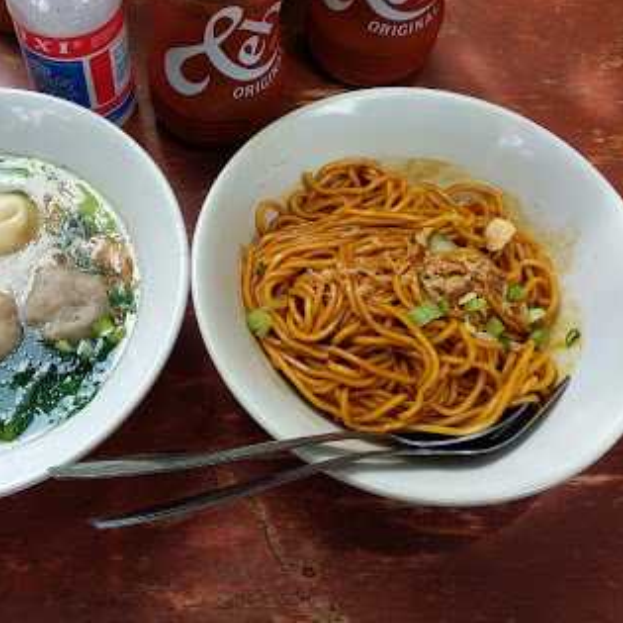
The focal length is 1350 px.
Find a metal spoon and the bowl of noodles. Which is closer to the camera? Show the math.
Metal spoon: at (297, 473), depth ≈ 44.0 cm
Bowl of noodles: at (426, 289), depth ≈ 50.4 cm
Depths: 44.0 < 50.4
Answer: metal spoon
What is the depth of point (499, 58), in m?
0.59
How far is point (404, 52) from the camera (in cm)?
55.5
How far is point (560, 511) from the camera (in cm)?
47.8
